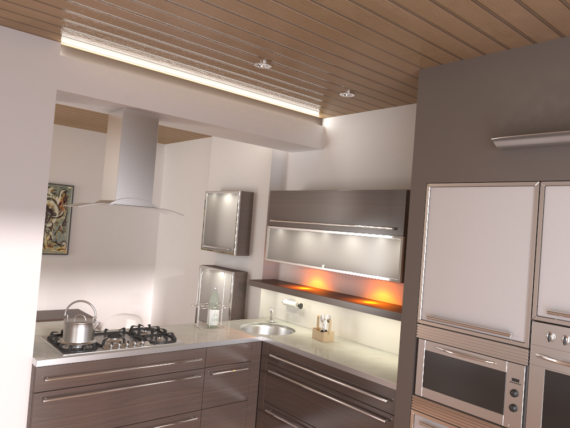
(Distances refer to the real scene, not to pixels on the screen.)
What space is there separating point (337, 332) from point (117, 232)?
3.36 metres

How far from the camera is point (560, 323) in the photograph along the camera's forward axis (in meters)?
2.15

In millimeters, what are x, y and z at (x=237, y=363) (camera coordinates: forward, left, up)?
(3632, 346, -1095)

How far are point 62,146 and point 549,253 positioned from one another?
5146mm

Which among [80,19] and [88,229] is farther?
[88,229]

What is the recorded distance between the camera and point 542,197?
7.38 ft

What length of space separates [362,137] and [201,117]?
4.19 ft

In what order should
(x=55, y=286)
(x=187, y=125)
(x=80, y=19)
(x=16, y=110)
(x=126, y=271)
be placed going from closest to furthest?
(x=80, y=19) → (x=16, y=110) → (x=187, y=125) → (x=55, y=286) → (x=126, y=271)

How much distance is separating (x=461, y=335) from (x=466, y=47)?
1.44 m

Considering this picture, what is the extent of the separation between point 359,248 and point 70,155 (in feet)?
12.7

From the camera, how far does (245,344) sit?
365 centimetres

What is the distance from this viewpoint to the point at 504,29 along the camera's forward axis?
2.20m

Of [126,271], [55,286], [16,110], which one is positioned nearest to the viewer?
[16,110]

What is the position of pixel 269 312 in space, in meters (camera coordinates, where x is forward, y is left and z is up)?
(4.54, 0.15, -0.91)

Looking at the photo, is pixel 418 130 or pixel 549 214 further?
pixel 418 130

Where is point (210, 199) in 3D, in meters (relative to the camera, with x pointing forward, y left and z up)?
(4.94, 0.74, 0.14)

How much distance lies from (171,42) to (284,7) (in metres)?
0.82

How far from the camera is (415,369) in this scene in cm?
271

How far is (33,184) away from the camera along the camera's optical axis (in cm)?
276

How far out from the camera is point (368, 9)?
2104 mm

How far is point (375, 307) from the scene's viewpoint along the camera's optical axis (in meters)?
3.31

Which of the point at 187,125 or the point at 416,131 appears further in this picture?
the point at 187,125

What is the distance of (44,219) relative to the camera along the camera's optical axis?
9.20 feet
